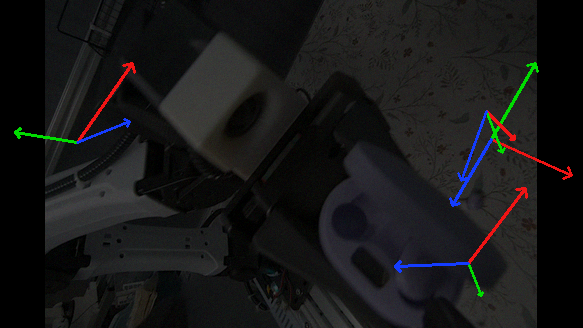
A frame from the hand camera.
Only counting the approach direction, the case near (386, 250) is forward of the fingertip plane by 0.026m.
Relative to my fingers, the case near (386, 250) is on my right.
